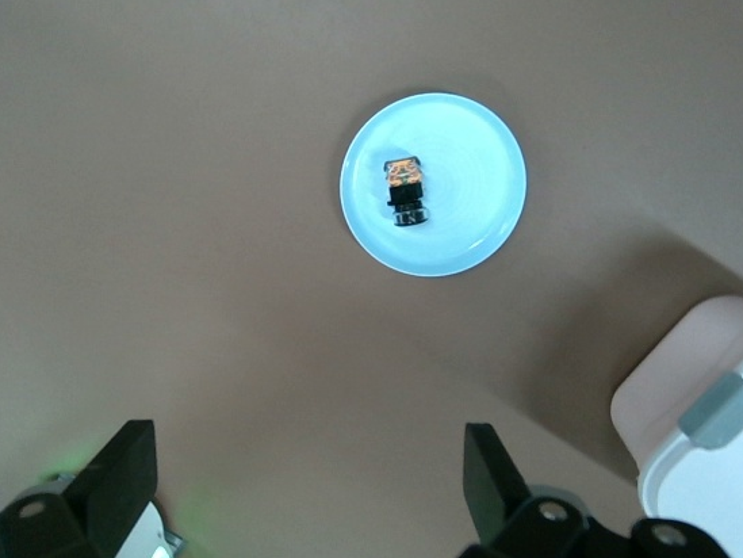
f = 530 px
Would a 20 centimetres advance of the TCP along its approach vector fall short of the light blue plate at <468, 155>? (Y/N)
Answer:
Y
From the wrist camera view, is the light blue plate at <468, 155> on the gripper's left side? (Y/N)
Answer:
N
